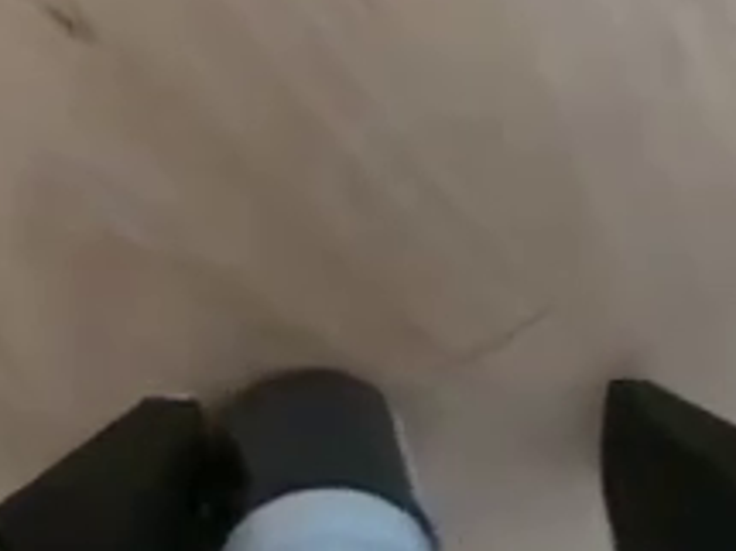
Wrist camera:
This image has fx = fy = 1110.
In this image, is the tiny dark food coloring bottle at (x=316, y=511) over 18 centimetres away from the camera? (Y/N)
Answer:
N
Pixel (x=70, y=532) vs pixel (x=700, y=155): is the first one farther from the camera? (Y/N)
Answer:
N
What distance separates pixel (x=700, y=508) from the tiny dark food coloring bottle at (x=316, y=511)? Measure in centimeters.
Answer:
roughly 3 centimetres
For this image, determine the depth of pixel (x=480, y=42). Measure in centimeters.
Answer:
roughly 9 centimetres
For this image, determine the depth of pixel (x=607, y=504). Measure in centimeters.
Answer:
roughly 11 centimetres
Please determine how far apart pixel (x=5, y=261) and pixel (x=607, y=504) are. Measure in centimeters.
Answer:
roughly 6 centimetres
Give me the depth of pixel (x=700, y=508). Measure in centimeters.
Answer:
roughly 9 centimetres
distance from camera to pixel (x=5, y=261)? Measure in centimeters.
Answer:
roughly 10 centimetres
